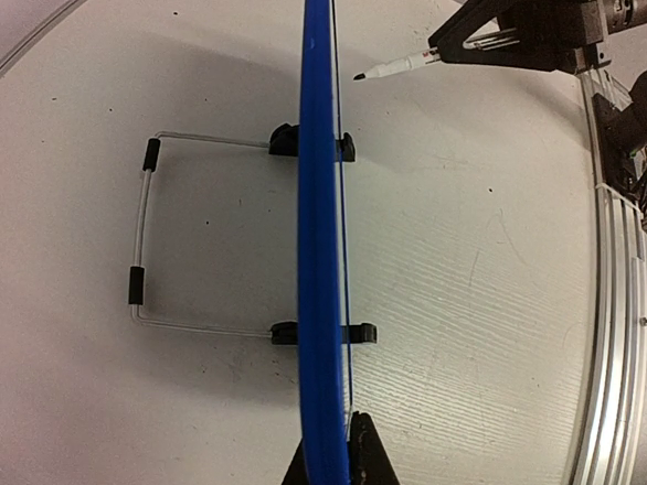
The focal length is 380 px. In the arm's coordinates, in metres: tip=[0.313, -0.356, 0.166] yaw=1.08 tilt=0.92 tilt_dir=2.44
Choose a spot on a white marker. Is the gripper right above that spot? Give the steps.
White marker: pixel (425, 57)
Where the gripper would land: (285, 410)
Error right in the picture ≈ 0.058 m
Error up in the picture ≈ 0.195 m
Picture right, in the arm's axes = (cos(yaw), sin(yaw)) = (cos(1.08), sin(1.08)) = (0.471, 0.882)
Picture up, in the arm's axes = (-sin(yaw), cos(yaw)) = (-0.882, 0.471)
Move = error right × picture right + error up × picture up = 0.058 × (0.471, 0.882) + 0.195 × (-0.882, 0.471) = (-0.145, 0.143) m
Goal = tip + move = (0.313, -0.356) + (-0.145, 0.143) = (0.168, -0.213) m
Length of the move = √((-0.145)² + 0.143²) = 0.204 m
Lined up (within 0.02 m)? 0.204 ≥ 0.02, so no
